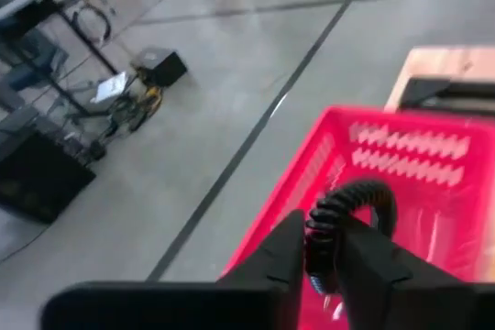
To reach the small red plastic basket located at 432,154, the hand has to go right.
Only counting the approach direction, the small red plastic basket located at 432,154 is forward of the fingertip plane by 3.3 inches.
